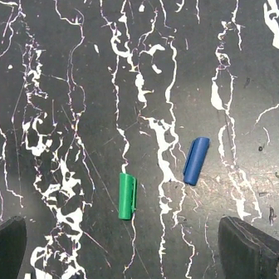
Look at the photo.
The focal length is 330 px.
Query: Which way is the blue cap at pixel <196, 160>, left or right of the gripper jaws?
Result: right
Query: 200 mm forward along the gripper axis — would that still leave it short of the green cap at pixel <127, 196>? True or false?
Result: false
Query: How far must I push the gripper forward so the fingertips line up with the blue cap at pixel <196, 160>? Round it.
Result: ~4 in
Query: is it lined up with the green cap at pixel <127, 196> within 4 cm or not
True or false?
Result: false
